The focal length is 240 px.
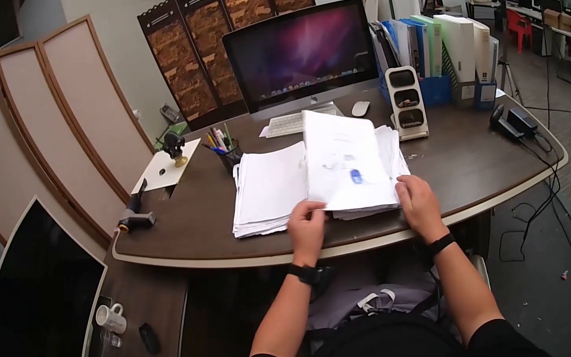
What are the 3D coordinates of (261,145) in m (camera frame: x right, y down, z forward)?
(-0.088, -0.118, 0.878)

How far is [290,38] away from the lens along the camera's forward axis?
73.6 cm

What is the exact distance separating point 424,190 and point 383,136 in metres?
0.280

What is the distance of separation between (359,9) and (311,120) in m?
0.475

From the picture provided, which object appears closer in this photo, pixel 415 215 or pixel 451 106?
pixel 415 215

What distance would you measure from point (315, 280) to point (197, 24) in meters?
2.680

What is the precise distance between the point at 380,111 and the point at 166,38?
8.191 feet

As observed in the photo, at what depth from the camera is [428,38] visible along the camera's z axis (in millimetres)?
613

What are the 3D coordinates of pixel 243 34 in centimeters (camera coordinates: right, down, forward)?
(-15.6, -49.5, 72.4)

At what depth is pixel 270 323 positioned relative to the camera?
405 mm

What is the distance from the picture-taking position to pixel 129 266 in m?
0.741

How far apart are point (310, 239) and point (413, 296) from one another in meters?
0.299

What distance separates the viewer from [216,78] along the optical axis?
2.570 m

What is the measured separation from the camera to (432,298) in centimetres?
45.0

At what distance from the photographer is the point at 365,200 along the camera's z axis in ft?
1.715

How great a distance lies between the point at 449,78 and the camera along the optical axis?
0.702 meters

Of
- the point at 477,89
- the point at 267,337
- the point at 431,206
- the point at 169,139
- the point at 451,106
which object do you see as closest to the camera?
the point at 267,337

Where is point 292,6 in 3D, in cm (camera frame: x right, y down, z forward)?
(3.8, -163.1, 189.1)

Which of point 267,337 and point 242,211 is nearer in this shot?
point 267,337

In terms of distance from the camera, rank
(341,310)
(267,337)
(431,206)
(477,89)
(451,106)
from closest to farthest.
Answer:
1. (267,337)
2. (431,206)
3. (341,310)
4. (477,89)
5. (451,106)

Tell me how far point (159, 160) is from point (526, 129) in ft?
5.106

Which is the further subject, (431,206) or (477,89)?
(477,89)

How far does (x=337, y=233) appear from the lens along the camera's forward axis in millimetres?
549
